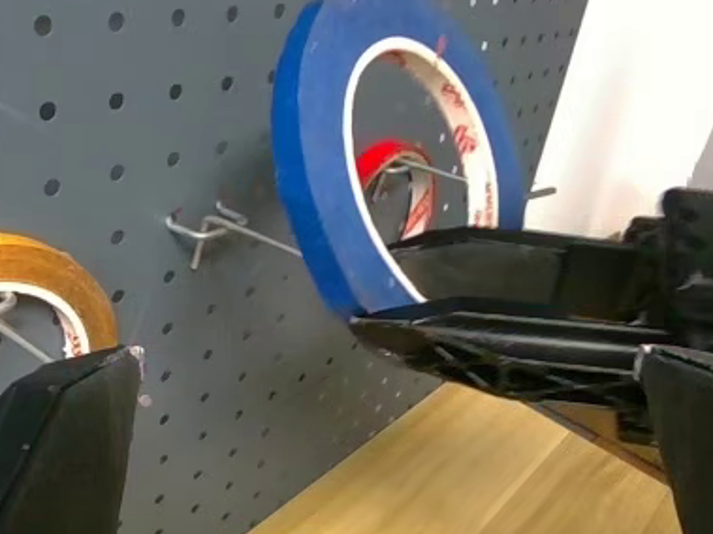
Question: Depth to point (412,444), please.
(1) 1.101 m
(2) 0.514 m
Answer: (2) 0.514 m

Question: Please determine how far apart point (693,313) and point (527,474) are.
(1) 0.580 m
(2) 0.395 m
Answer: (2) 0.395 m

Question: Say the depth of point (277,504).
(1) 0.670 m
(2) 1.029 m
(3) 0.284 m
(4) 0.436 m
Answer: (4) 0.436 m

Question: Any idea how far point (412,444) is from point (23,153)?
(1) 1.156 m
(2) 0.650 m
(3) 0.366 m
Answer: (3) 0.366 m

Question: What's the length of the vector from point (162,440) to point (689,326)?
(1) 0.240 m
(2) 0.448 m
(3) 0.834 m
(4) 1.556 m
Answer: (1) 0.240 m

